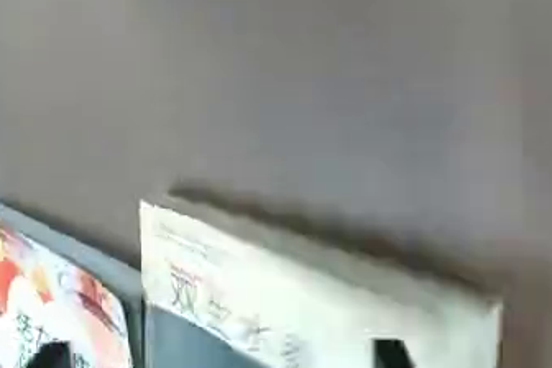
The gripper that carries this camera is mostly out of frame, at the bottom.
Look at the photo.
**Question:** Is the book at (265,314) left or right of the gripper, and by how much? Reply in plain English.
**Answer:** 10 mm right, more or less.

**Question:** The book at (265,314) — how far ahead of the fingertips along the approach axis? Reply in plain English.
**Answer:** Around 90 mm forward.

